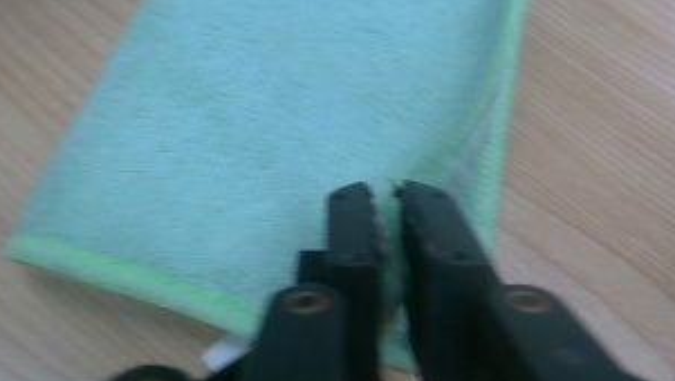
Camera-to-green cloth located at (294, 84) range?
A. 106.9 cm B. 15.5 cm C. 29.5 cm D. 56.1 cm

B

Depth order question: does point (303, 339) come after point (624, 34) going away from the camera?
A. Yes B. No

B

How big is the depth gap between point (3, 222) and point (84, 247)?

2.0 cm

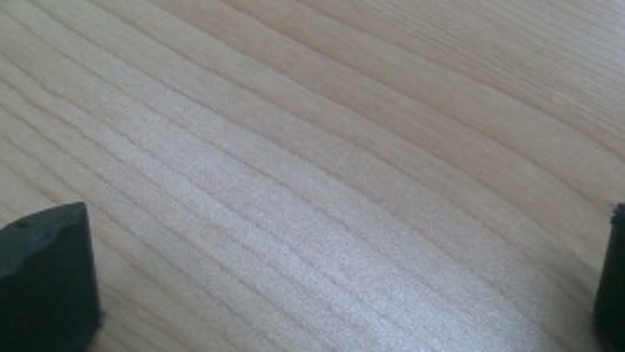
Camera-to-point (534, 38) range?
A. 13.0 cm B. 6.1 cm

A

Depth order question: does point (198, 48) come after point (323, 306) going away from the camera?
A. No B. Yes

B

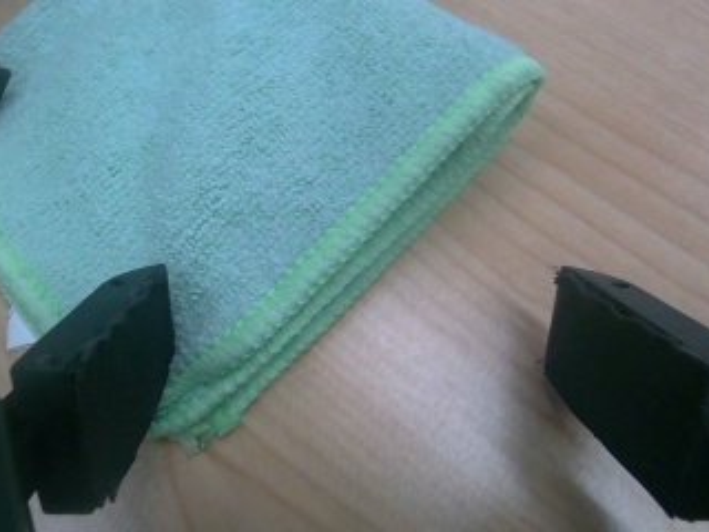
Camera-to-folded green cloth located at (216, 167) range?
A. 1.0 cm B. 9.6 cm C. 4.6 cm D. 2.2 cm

B

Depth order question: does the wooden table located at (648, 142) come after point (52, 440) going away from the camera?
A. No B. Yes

B

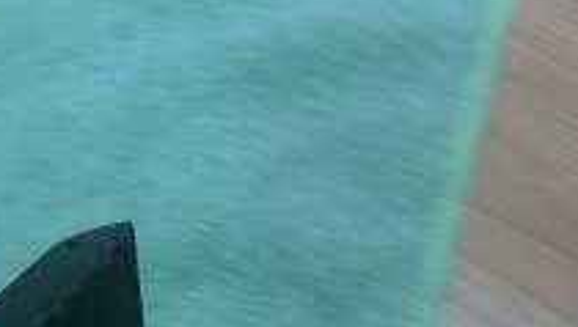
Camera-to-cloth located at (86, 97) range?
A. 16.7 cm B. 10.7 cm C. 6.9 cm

A

